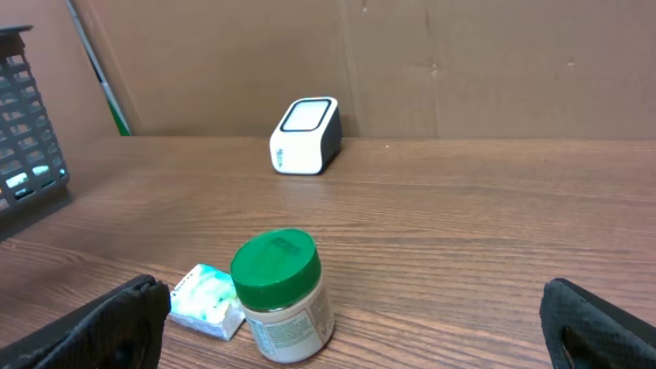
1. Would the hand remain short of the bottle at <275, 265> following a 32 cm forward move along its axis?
No
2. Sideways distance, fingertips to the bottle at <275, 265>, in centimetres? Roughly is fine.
Left: 6 cm
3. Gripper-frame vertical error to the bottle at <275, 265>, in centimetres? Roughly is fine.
Down: 11 cm
